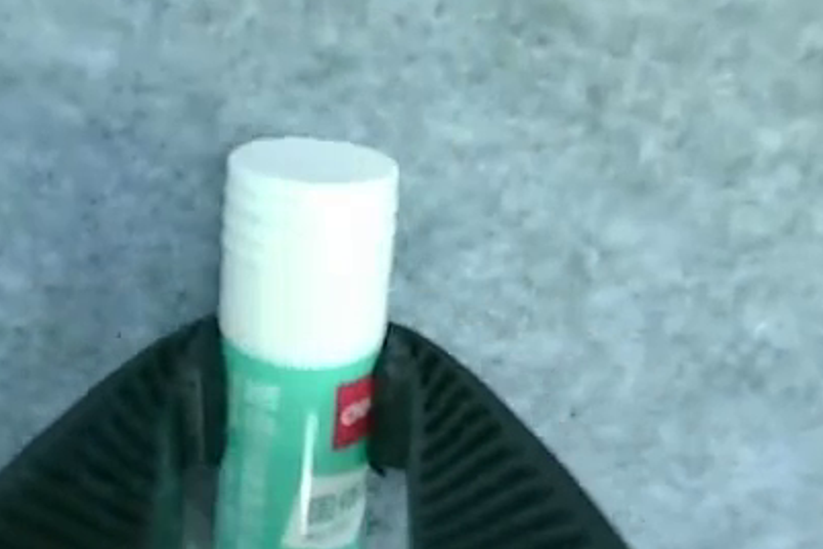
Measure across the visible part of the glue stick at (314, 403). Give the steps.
Physical span ~ 1.7 cm
Opposite edges: (227, 400), (370, 406)
Apparent span = sqrt((370 - 227)**2 + (406 - 400)**2) = 143 px
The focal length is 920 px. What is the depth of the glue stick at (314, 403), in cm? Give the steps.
Distance from the camera = focal length * physical span / apparent span = 920 * 1.7 / 143 = 10.9 cm
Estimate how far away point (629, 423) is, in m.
0.13
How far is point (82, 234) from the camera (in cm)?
11.9
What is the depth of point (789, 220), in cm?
11.6
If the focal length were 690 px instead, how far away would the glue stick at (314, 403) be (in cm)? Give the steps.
Distance from the camera = focal length * physical span / apparent span = 690 * 1.7 / 143 = 8.2 cm
